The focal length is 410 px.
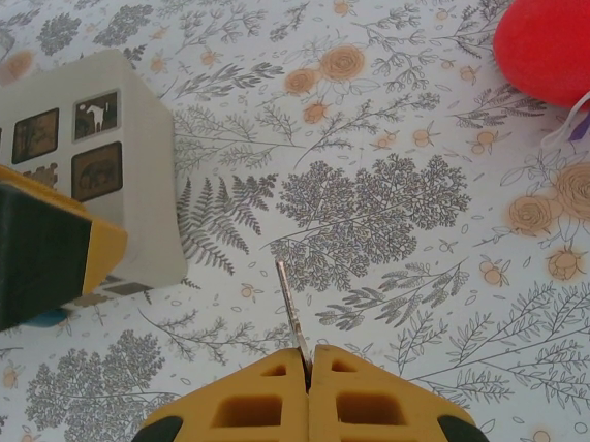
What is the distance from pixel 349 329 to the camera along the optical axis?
0.28 meters

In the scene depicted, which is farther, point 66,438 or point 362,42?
point 362,42

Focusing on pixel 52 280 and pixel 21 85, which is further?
pixel 21 85

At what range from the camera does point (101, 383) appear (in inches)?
12.40

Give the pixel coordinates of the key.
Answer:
[290, 308]

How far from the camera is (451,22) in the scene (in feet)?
1.15

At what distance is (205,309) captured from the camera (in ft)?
1.03

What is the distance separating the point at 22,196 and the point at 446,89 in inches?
11.87

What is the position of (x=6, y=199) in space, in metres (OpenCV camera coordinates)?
(-0.112, -0.008, 0.160)

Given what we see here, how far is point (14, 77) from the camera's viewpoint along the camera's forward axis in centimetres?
47.4

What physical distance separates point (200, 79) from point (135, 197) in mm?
174

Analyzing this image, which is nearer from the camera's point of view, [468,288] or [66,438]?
[468,288]

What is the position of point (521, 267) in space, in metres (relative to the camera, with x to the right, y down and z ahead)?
(0.151, 0.031, 0.267)

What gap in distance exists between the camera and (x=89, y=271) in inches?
7.49

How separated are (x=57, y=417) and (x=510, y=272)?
0.35 metres

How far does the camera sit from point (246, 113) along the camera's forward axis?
372mm

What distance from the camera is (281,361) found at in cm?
8.4
